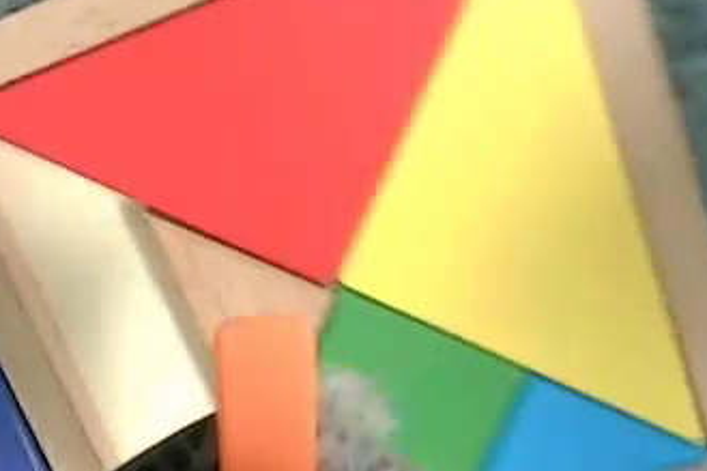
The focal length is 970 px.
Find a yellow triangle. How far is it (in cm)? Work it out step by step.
Pixel: (499, 235)
Edges: (357, 235), (622, 157)
Size in pixels = √((622 - 357)² + (235 - 157)²) = 276 px
Real size ≈ 4.5 cm
Distance from the camera = focal length × real size / size in pixels = 970 × 4.5 / 276 = 15.8 cm
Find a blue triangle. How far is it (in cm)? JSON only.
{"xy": [566, 448], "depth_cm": 17.1}
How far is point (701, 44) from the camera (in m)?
0.16
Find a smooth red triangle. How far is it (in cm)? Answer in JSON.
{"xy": [252, 115], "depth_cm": 15.9}
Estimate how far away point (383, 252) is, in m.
0.16
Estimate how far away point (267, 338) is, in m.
0.10
